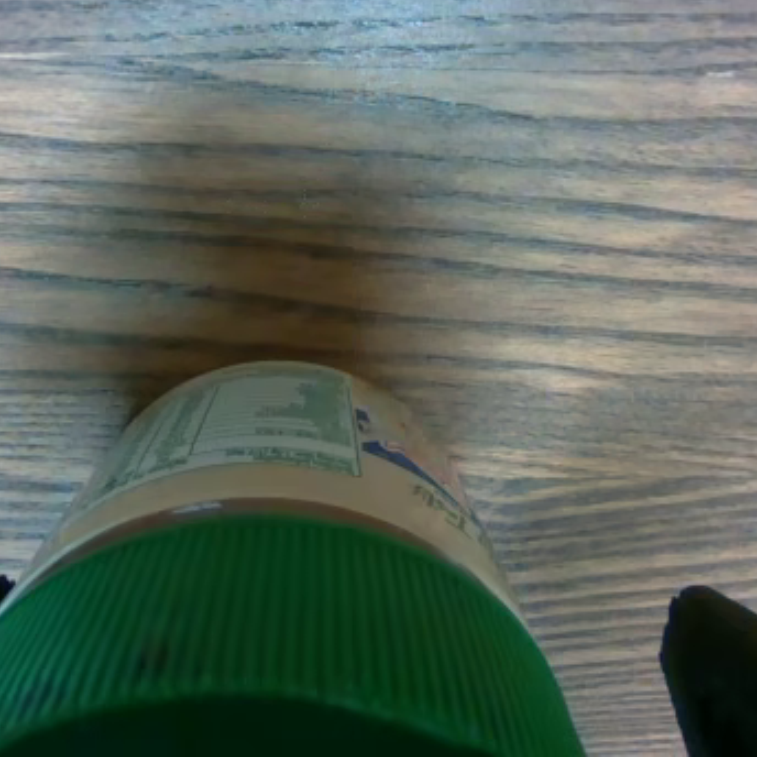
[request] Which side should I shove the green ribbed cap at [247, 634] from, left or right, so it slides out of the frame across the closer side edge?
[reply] right
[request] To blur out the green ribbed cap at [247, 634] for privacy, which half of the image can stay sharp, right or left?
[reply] right
